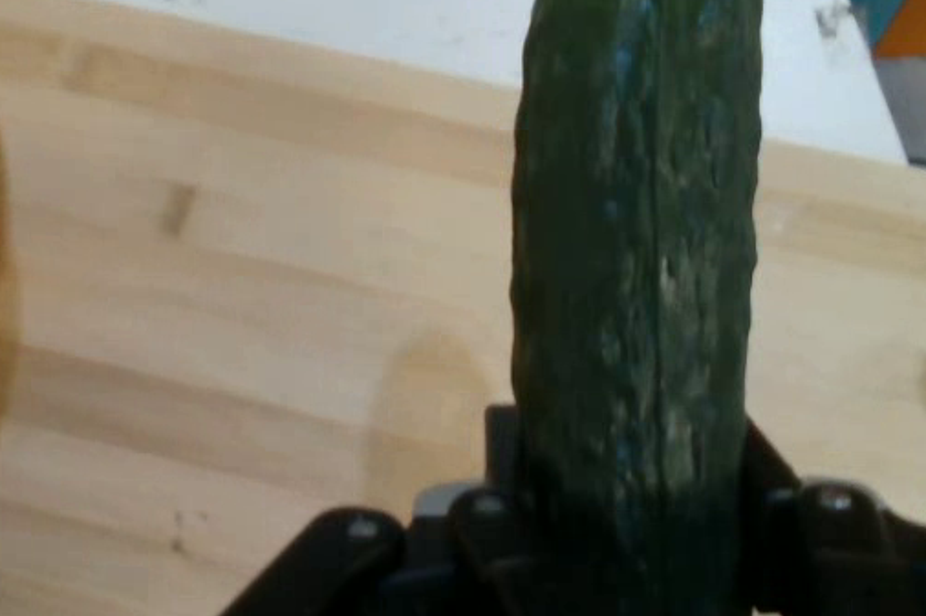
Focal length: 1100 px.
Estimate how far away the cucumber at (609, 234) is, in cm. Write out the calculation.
True size ≈ 3.2 cm
Edge pixels: (513, 232), (755, 238)
Apparent size = √((755 − 513)² + (238 − 232)²) = 242 px
Distance = focal length × true size / apparent size = 1100 × 3.2 / 242 = 14.5 cm
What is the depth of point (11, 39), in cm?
41.2
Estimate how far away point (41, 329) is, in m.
0.36
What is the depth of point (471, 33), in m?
0.43
